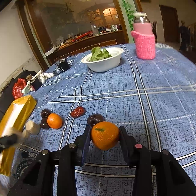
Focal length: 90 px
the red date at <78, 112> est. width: 1.9 cm
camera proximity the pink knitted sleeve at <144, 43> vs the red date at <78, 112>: The red date
